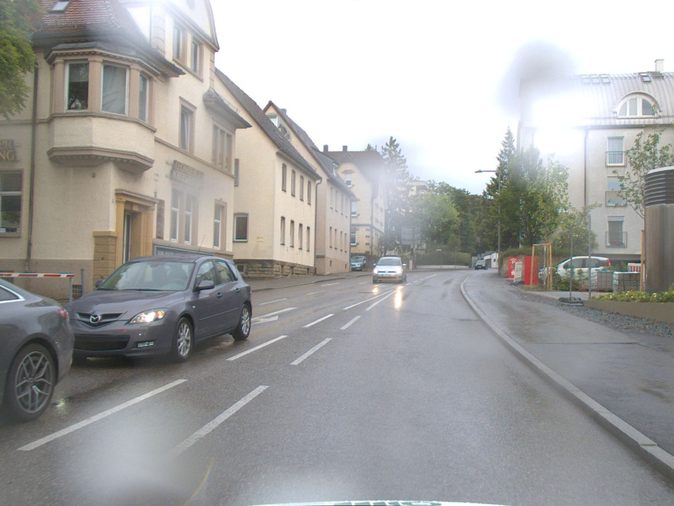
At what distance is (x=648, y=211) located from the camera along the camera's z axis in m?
17.2

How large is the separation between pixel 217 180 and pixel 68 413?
2251cm

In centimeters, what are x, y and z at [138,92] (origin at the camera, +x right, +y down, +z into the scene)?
(-644, -497, 2223)

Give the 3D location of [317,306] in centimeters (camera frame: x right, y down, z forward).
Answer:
(-54, 145, 1935)

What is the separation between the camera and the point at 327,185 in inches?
2076

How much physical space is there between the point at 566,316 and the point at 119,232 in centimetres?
1399

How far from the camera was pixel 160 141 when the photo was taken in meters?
24.9

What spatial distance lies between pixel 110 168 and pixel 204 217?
7.46 m

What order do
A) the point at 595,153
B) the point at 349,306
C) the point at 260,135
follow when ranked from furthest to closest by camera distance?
1. the point at 595,153
2. the point at 260,135
3. the point at 349,306

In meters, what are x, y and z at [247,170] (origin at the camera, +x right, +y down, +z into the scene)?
(-5.19, -4.58, 39.66)

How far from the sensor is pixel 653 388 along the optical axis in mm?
7753

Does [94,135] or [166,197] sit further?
[166,197]

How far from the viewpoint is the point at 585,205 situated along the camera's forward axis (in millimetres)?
49951

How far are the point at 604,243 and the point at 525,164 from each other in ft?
25.7

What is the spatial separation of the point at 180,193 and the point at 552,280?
16250 mm

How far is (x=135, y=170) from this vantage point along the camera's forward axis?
22696 millimetres

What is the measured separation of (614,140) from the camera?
49089mm

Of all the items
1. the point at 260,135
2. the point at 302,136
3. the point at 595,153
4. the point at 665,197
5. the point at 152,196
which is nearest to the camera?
the point at 665,197

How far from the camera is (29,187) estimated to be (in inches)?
883

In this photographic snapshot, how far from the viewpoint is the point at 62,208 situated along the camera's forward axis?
22139 millimetres

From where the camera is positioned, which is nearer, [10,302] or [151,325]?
[10,302]

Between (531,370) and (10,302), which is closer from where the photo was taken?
(10,302)

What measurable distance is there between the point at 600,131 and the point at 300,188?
2238 centimetres
